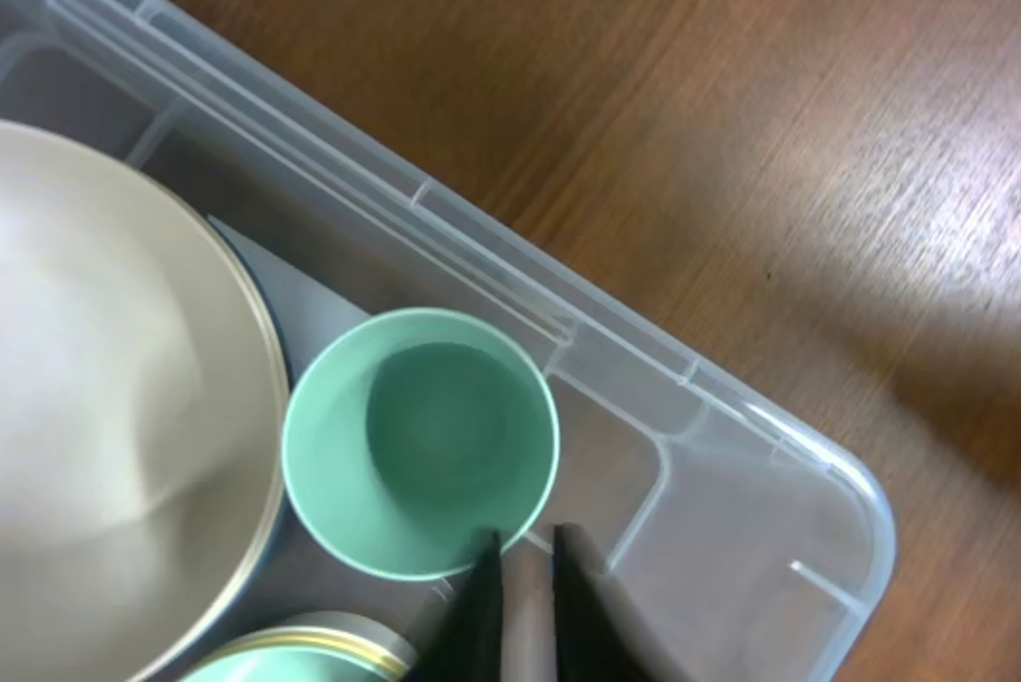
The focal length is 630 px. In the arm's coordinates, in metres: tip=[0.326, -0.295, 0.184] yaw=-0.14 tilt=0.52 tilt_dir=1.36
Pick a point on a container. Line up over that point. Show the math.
Container: at (730, 510)
Where the gripper would land: (514, 436)
Error right in the picture ≈ 0.102 m
Error up in the picture ≈ -0.035 m
Picture right, in the arm's axes = (cos(yaw), sin(yaw)) = (cos(-0.14), sin(-0.14)) = (0.990, -0.140)
Picture up, in the arm's axes = (-sin(yaw), cos(yaw)) = (0.140, 0.990)
Move = error right × picture right + error up × picture up = 0.102 × (0.990, -0.140) + (-0.035) × (0.140, 0.990) = (0.096, -0.049) m
New position = tip + move = (0.326, -0.295) + (0.096, -0.049) = (0.422, -0.344) m
Length of the move = √(0.096² + (-0.049)²) = 0.108 m
Lined up before moving (within 0.02 m)? 0.108 ≥ 0.02, so no
